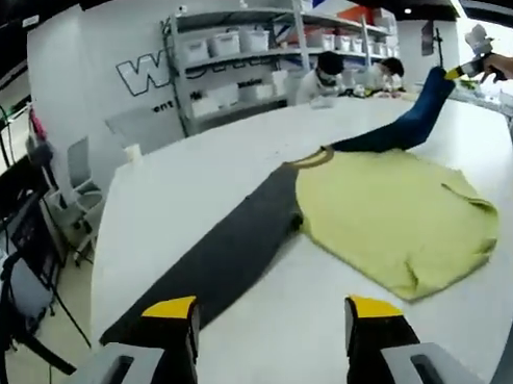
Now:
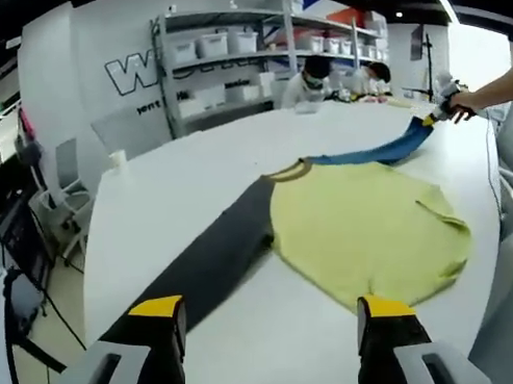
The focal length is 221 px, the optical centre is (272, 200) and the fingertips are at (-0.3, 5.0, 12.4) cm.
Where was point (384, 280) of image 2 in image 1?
[418, 259]
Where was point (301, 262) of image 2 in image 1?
[332, 244]
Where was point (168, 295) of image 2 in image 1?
[184, 293]
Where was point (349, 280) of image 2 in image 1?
[382, 261]
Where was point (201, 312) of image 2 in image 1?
[225, 301]
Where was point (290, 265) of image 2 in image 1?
[322, 247]
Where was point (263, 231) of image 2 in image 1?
[291, 213]
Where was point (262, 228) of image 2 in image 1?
[289, 211]
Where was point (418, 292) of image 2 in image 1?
[454, 272]
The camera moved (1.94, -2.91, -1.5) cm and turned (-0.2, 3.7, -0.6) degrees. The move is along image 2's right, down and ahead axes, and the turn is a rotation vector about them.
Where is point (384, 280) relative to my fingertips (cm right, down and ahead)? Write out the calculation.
In image 1: (418, 259)
Lens distortion: significant, but it mostly cancels in the depth
With the camera's turn undone = (418, 259) rotated by (0.2, -3.7, 0.6) degrees = (398, 257)
Parallax in y = 257 − 280 = -23 px
Pixels from centre = 257 − 200 = 57 px
Depth = (focal length × move down − pixels from centre × move ahead) ÷ parallax = (221 × (-2.91) − 57 × (-1.5)) ÷ (-23) = (-643.11 − (-85.5)) ÷ (-23) = -557.61 ÷ (-23) = 24.2 cm
Right of the camera ≈ 14.1 cm
Down from the camera ≈ 10.2 cm
From the fingertips = (right, down, depth) − fingertips = (14.1, 10.2, 24.2) − (-0.3, 5.0, 12.4) = (14.4, 5.2, 11.8) cm
Between the fingers? no
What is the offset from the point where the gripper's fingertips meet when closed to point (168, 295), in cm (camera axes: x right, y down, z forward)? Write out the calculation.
In image 1: (184, 293)
Lens distortion: too large to triangulate
Depth by eye ≈ 25.6 cm
Right of the camera ≈ -14.2 cm
Down from the camera ≈ 12.9 cm
From the fingertips = (right, down, depth) − fingertips = (-14.2, 12.9, 25.6) − (-0.3, 5.0, 12.4) = (-13.9, 7.9, 13.2) cm
Between the fingers? no
